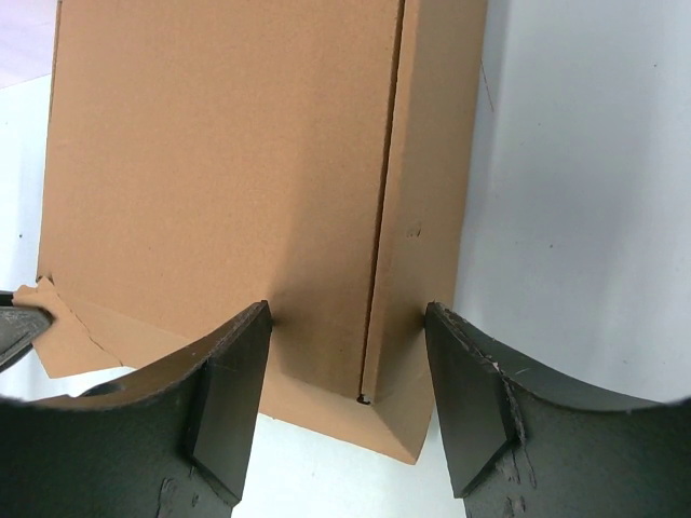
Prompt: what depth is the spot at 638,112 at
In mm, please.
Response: 146 millimeters.

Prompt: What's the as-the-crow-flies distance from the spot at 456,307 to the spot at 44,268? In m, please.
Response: 0.268 meters.

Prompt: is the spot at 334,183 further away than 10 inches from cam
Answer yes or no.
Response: No.

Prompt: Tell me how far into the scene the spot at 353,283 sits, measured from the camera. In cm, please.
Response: 13.9 centimeters.

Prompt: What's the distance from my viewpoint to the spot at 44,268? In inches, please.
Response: 11.0 inches.

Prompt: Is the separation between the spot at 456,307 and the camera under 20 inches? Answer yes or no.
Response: Yes.

